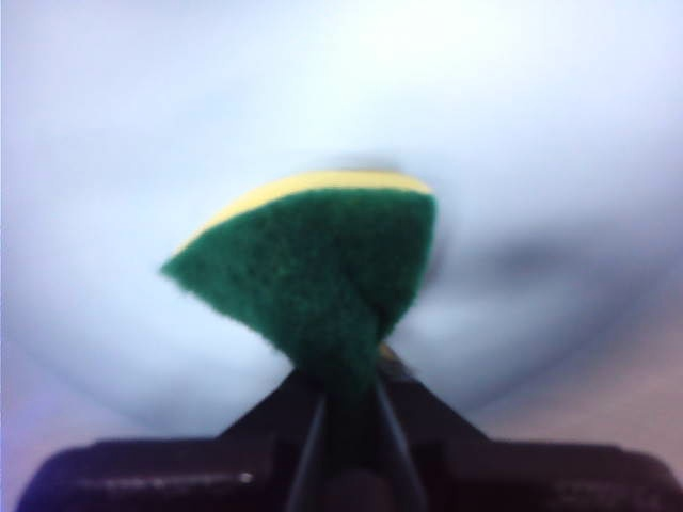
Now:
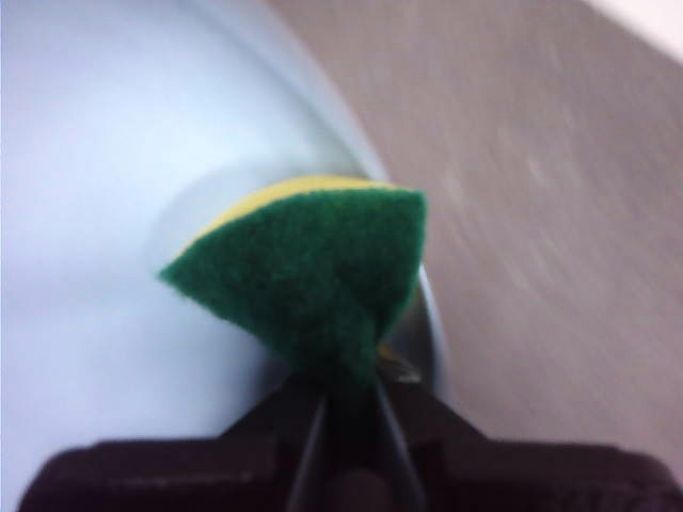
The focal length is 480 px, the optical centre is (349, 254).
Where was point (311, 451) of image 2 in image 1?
on the gripper
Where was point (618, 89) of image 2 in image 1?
out of view
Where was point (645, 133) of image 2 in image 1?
out of view
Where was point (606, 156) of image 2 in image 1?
out of view
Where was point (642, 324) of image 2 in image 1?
out of view
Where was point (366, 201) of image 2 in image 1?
moved
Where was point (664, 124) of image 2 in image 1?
out of view
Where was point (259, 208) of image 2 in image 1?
moved
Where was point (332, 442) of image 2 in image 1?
on the gripper
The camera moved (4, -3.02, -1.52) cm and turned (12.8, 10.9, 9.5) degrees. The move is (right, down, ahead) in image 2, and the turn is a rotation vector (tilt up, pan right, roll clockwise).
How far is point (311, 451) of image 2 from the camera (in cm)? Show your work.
Match in image 1: it moves with the camera, so can't triangulate
Estimated depth ~ 7.7 cm
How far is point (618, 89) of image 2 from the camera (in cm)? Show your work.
Match in image 1: out of view, so can't triangulate
Estimated depth ~ 51.6 cm
